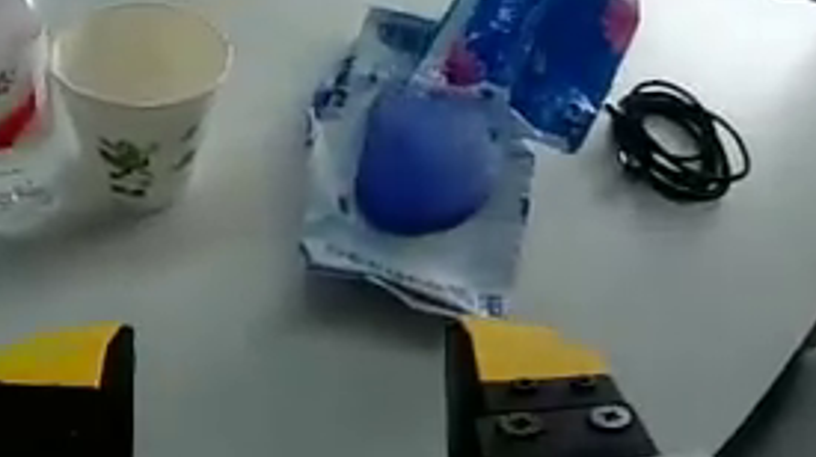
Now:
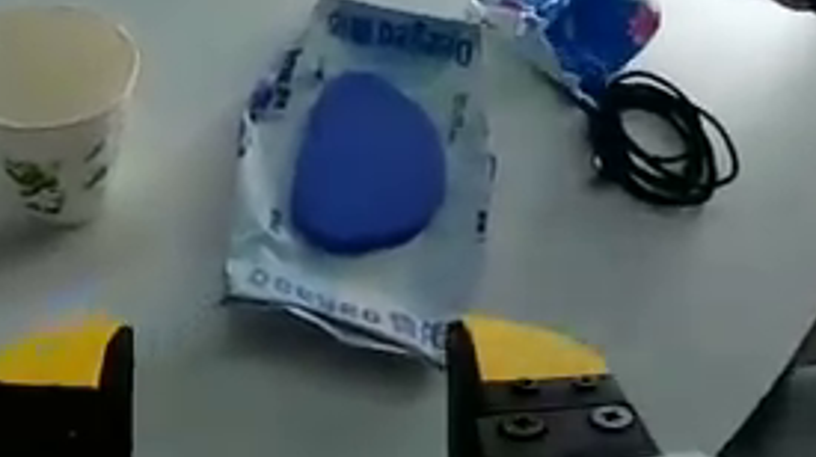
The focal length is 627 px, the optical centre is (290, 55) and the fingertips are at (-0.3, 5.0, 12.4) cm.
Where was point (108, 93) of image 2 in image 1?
[208, 76]
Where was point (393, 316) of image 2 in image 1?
[452, 288]
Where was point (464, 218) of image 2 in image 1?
[508, 204]
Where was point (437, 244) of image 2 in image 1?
[486, 228]
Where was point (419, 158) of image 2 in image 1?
[468, 151]
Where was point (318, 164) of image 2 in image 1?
[378, 156]
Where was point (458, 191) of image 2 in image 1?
[501, 182]
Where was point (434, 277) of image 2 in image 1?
[485, 256]
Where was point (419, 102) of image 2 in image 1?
[464, 103]
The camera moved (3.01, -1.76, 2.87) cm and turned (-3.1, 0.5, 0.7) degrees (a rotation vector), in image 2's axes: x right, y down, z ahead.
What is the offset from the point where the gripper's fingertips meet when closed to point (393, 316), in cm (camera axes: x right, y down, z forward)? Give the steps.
In image 1: (452, 288)
Lens distortion: significant, but it mostly cancels in the depth
With the camera's turn undone = (452, 288) rotated by (3.1, -0.5, -0.7) degrees = (446, 248)
Shift in y = 248 − 316 = -68 px
Pixels from centre = 248 − 55 = 193 px
Depth = (focal length × move down − pixels from centre × move ahead) / shift = (627 × (-1.76) − 193 × 2.87) / (-68) = (-1103.52 − 553.91) / (-68) = -1657.43 / (-68) = 24.4 cm
Right of the camera ≈ 4.3 cm
Down from the camera ≈ 10.9 cm
From the fingertips = (right, down, depth) − fingertips = (4.3, 10.9, 24.4) − (-0.3, 5.0, 12.4) = (4.6, 5.9, 12.0) cm
Would the fingertips close on that exact spot? no
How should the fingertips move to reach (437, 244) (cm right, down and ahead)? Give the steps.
In image 1: (486, 228)
Lens distortion: small
With the camera's turn undone = (486, 228) rotated by (3.1, -0.5, -0.7) degrees = (479, 189)
Shift in y = 189 − 244 = -55 px
Pixels from centre = 189 − 55 = 134 px
Depth = (focal length × move down − pixels from centre × move ahead) / shift = (627 × (-1.76) − 134 × 2.87) / (-55) = (-1103.52 − 384.58) / (-55) = -1488.1 / (-55) = 27.1 cm
Right of the camera ≈ 6.6 cm
Down from the camera ≈ 8.7 cm
From the fingertips = (right, down, depth) − fingertips = (6.6, 8.7, 27.1) − (-0.3, 5.0, 12.4) = (6.9, 3.7, 14.7) cm
Would the fingertips close on that exact spot? no
